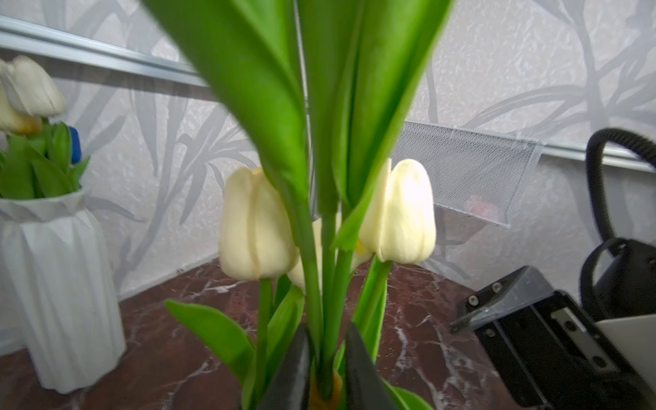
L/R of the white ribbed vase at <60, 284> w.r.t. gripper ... Left.
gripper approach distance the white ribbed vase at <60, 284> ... 5.0 inches.
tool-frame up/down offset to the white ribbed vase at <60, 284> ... Down 3.8 inches.
